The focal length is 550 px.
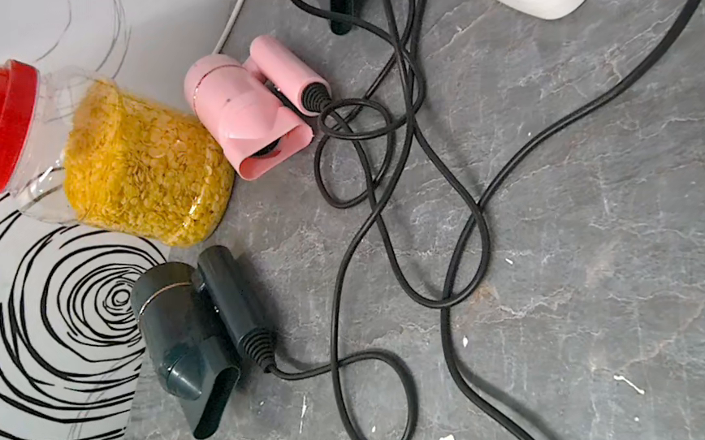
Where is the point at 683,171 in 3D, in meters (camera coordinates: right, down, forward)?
(0.157, -0.021, 0.235)

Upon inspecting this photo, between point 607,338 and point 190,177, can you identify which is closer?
point 607,338

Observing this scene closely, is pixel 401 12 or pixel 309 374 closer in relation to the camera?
pixel 309 374

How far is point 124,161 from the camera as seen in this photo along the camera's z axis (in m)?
0.536

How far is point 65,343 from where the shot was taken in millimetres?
711

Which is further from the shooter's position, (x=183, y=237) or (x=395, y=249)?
(x=183, y=237)

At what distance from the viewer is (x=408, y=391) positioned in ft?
1.121

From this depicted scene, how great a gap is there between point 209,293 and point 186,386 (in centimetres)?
7.7

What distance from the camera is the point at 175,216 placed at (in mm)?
575

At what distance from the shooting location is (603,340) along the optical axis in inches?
9.89

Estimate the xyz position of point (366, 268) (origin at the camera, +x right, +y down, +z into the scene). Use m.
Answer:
(0.013, 0.033, 0.405)

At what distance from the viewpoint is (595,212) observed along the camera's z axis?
0.267 meters

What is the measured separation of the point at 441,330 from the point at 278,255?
21.2cm

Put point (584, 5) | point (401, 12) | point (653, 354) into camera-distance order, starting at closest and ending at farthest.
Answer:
point (653, 354), point (584, 5), point (401, 12)

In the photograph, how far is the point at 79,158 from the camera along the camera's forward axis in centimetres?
53.6

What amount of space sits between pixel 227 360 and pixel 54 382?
35.2cm

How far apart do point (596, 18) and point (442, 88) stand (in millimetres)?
118

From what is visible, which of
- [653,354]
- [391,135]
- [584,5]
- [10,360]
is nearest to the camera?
[653,354]

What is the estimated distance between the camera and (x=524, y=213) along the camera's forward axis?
30.3 cm

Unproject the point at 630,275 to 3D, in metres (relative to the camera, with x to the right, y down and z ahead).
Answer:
(0.136, 0.025, 0.246)

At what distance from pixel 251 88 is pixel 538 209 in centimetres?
30.5

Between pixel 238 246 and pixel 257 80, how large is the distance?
15.1 centimetres

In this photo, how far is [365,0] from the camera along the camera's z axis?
0.478 meters
